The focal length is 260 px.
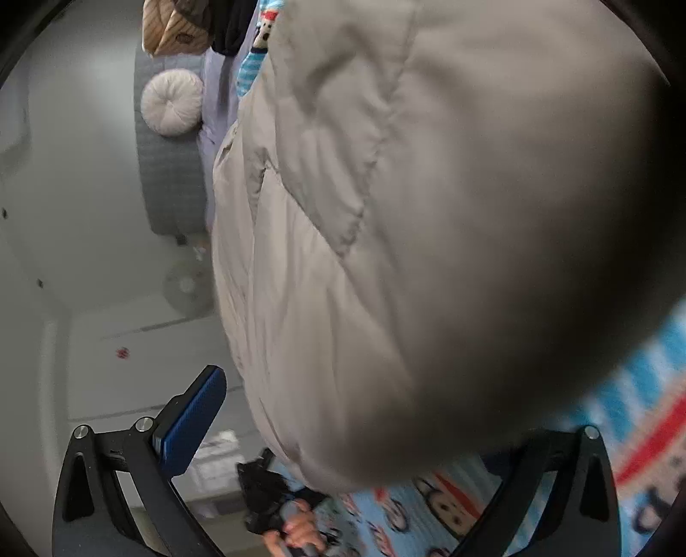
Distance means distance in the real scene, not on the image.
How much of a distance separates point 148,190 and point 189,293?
3.228 feet

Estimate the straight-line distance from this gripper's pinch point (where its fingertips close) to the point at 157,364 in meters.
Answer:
2.172

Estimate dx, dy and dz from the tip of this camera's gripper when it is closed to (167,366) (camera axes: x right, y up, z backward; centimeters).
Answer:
(-132.4, -53.6, -156.6)

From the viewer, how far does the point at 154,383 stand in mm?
1577

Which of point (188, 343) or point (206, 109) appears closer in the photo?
point (206, 109)

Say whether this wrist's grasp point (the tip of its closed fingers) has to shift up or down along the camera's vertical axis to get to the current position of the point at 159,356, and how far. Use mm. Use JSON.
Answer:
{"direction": "down", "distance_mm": 468}

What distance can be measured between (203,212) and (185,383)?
123.2 centimetres

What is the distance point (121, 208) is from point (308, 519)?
6.543 feet

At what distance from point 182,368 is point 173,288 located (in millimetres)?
675

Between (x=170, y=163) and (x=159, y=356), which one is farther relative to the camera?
(x=159, y=356)

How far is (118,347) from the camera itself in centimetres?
164.9

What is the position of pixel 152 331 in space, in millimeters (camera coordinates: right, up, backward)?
(-1575, -329, -1837)

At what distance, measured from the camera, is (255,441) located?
1520mm

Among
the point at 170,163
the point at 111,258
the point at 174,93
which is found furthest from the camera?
the point at 111,258

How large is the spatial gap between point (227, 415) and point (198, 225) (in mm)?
1320

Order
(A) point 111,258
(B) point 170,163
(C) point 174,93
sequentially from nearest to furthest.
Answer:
(C) point 174,93 < (B) point 170,163 < (A) point 111,258

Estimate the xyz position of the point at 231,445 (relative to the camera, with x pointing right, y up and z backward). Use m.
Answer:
(-0.715, -1.017, -1.463)

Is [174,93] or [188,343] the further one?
[188,343]

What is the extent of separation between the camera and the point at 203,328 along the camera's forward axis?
1.988 metres

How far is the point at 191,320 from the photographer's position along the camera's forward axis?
201.7 centimetres

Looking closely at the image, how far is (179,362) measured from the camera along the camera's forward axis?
5.726 ft

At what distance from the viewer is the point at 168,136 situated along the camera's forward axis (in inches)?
40.98

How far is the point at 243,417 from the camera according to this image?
1607 millimetres

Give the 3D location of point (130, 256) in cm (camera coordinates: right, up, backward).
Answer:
(-165.2, 29.4, -162.4)

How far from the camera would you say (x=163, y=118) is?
87.8cm

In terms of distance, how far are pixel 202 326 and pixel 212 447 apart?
0.999 meters
